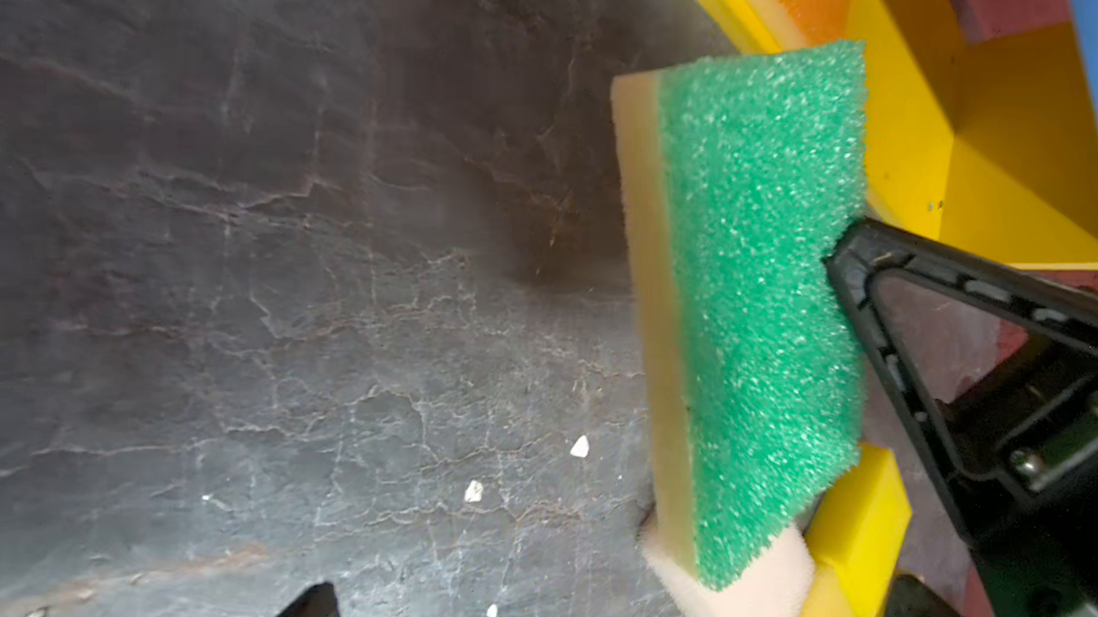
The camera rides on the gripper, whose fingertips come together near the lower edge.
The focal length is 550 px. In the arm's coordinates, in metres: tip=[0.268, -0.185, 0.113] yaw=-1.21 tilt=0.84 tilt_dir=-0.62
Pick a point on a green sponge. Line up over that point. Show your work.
Green sponge: at (741, 133)
Spot straight below the gripper: (376, 465)
Error right in the picture ≈ 0.036 m
Error up in the picture ≈ 0.082 m
Picture right, in the arm's axes = (cos(yaw), sin(yaw)) = (cos(-1.21), sin(-1.21)) = (0.353, -0.936)
Picture up, in the arm's axes = (-sin(yaw), cos(yaw)) = (0.936, 0.353)
Move = error right × picture right + error up × picture up = 0.036 × (0.353, -0.936) + 0.082 × (0.936, 0.353) = (0.089, -0.005) m
Target = tip + move = (0.268, -0.185) + (0.089, -0.005) = (0.357, -0.190) m
Distance to move = √(0.089² + (-0.005)²) = 0.089 m
Lined up before the move (within 0.02 m)? 0.089 ≥ 0.02, so no
